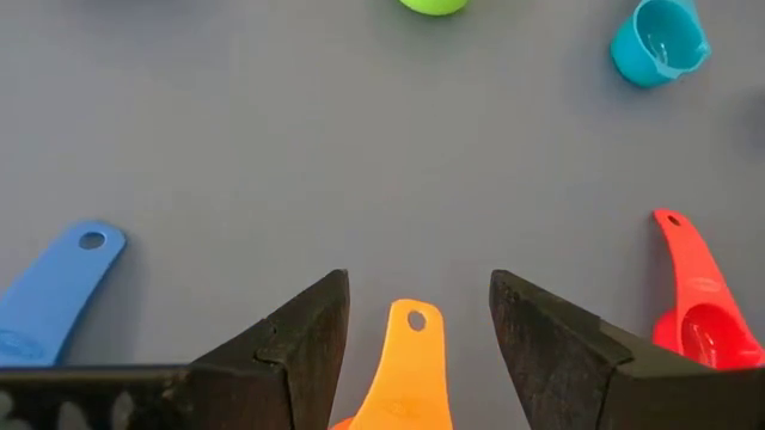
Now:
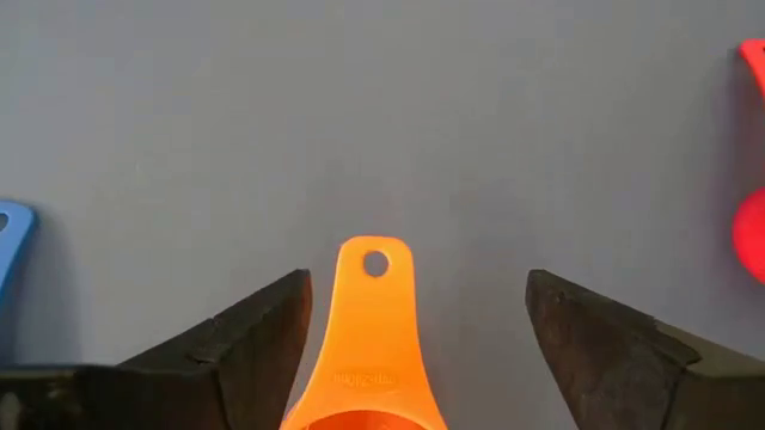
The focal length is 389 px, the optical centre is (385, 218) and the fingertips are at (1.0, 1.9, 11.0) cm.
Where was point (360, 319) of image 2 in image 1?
[404, 362]
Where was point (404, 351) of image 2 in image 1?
[434, 388]
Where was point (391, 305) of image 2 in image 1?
[427, 353]
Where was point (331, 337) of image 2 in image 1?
[382, 374]
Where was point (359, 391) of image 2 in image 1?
[399, 416]
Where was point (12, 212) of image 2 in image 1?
[108, 234]
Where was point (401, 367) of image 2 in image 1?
[431, 400]
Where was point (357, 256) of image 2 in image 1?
[404, 313]
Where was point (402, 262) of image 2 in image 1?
[435, 322]
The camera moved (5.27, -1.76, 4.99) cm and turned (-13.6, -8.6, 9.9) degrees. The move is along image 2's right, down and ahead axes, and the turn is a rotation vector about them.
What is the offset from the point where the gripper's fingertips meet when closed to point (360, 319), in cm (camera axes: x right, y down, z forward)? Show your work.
In image 1: (404, 362)
Lens distortion: small
Corrected for the turn = (404, 362) rotated by (13.6, 8.6, -9.9) degrees = (477, 256)
Disparity in x = 477 - 360 = 117 px
Pixels from centre = 477 - 385 = 92 px
Depth = (focal length * move right - pixels from centre * move ahead) / disparity = (389 * 5.27 - 92 * 4.99) / 117 = (2050.03 - 459.08) / 117 = 1590.95 / 117 = 13.6 cm
Right of the camera = (x - centre x) * depth / focal length = (360 - 385) * 13.6 / 389 = -0.9 cm
Down from the camera = (y - centre y) * depth / focal length = (319 - 218) * 13.6 / 389 = 3.5 cm
From the fingertips = (right, down, depth) - fingertips = (-0.9, 3.5, 13.6) - (1.0, 1.9, 11.0) = (-1.9, 1.6, 2.6) cm
Is that point where the fingertips would close? no
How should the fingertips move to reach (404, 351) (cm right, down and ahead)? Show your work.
In image 1: (434, 388)
Lens distortion: small
Corrected for the turn = (434, 388) rotated by (13.6, 8.6, -9.9) degrees = (510, 276)
Disparity in x = 510 - 404 = 106 px
Pixels from centre = 510 - 385 = 125 px
Depth = (focal length * move right - pixels from centre * move ahead) / disparity = (389 * 5.27 - 125 * 4.99) / 106 = (2050.03 - 623.75) / 106 = 1426.28 / 106 = 13.5 cm
Right of the camera = (x - centre x) * depth / focal length = (404 - 385) * 13.5 / 389 = 0.7 cm
Down from the camera = (y - centre y) * depth / focal length = (351 - 218) * 13.5 / 389 = 4.6 cm
From the fingertips = (right, down, depth) - fingertips = (0.7, 4.6, 13.5) - (1.0, 1.9, 11.0) = (-0.3, 2.7, 2.5) cm
Is that point where the fingertips would close? no
